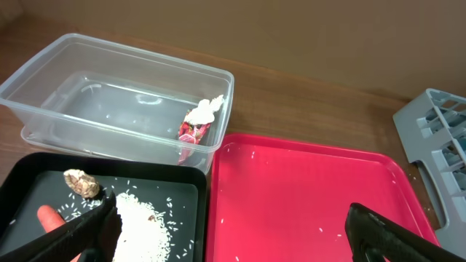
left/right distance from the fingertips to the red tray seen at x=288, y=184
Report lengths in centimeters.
10.2 to the right
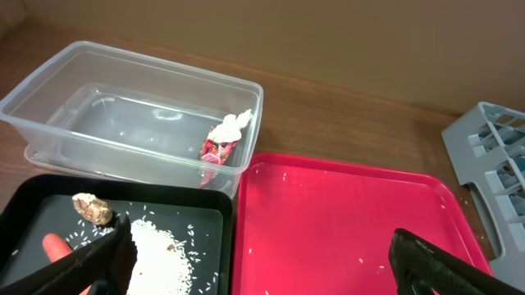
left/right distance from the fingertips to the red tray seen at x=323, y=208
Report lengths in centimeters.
10.0 to the right
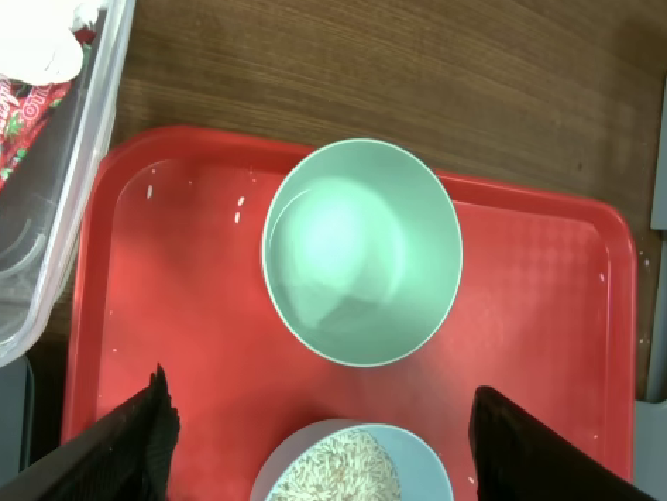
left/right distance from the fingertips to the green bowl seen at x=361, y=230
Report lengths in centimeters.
2.5 to the right
